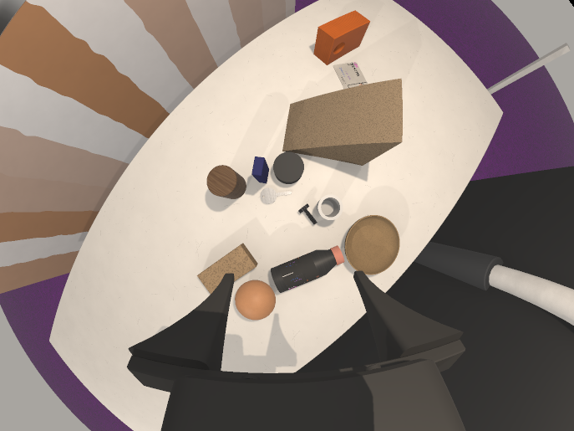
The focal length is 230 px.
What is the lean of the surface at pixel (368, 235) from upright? Approx. 90 deg.
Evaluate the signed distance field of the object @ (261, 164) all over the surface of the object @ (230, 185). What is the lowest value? Approx. 2 cm.
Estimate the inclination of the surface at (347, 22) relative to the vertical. Approx. 90 deg.
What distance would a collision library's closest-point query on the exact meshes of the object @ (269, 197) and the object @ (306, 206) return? Approx. 3 cm.
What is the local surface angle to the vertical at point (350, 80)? Approx. 90 deg.
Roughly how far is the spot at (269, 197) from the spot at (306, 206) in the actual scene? Approx. 6 cm.
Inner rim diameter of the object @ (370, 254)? Approx. 10 cm.
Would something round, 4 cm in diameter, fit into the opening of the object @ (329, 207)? No.
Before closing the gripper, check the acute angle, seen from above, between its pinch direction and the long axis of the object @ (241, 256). Approx. 35 deg.
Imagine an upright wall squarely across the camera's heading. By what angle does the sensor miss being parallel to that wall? Approx. 89 deg.
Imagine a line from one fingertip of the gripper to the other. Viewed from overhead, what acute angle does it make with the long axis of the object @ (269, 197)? Approx. 8 deg.
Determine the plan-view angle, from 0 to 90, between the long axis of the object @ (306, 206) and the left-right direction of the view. Approx. 52 deg.
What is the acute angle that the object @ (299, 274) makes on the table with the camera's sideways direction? Approx. 23 deg.
